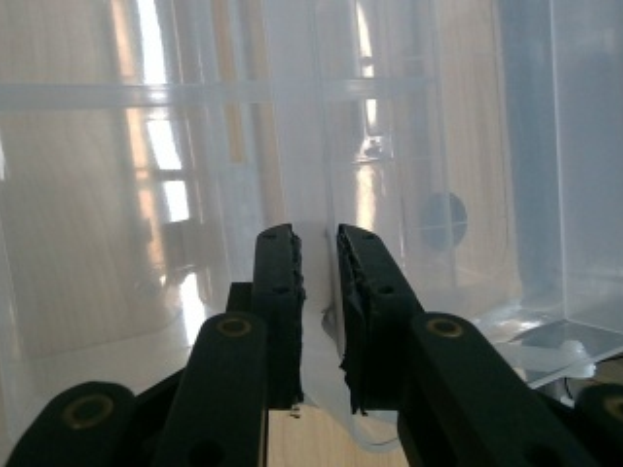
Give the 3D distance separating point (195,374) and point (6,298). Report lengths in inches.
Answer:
Roughly 8.9 in
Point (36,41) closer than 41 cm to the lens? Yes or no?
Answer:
Yes
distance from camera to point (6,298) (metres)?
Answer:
Roughly 0.223 m
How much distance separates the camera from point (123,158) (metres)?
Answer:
Roughly 0.245 m
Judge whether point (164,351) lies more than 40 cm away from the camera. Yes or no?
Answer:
No
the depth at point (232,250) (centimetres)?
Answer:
Roughly 27.7 cm
